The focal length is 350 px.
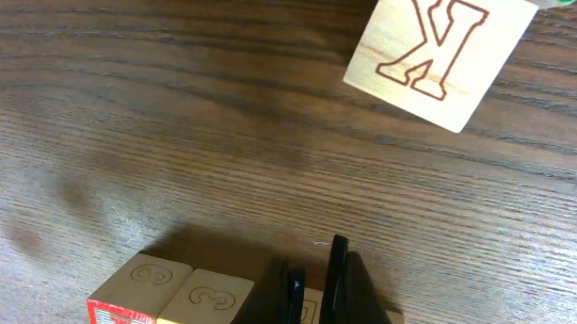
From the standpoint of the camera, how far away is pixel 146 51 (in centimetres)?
12.5

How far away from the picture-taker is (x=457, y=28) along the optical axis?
0.072 metres

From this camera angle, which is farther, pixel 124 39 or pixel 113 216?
pixel 113 216

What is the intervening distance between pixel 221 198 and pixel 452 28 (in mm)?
101

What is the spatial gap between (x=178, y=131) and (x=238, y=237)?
0.049 m

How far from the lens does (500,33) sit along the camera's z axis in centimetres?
7.0

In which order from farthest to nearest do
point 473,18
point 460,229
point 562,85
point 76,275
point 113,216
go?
point 76,275 → point 113,216 → point 460,229 → point 562,85 → point 473,18

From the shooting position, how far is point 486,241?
0.118 meters

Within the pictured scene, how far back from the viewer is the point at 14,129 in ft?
0.509

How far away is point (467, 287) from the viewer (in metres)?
0.126

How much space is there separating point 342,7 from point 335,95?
1.06 inches

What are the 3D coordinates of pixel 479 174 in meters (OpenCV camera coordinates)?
(0.062, 0.004, 0.111)

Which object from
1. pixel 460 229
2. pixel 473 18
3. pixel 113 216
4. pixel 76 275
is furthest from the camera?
pixel 76 275

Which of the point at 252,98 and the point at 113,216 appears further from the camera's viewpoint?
the point at 113,216

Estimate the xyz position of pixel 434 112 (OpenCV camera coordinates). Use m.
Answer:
(0.034, -0.012, 0.080)

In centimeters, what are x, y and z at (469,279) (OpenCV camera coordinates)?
(6.5, 4.2, 12.5)

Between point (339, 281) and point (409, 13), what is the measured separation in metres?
0.060

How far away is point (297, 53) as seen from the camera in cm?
11.2

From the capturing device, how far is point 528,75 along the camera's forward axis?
0.098m

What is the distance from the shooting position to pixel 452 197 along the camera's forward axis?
0.116 metres

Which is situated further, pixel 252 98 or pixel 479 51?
pixel 252 98

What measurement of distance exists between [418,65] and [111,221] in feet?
0.480
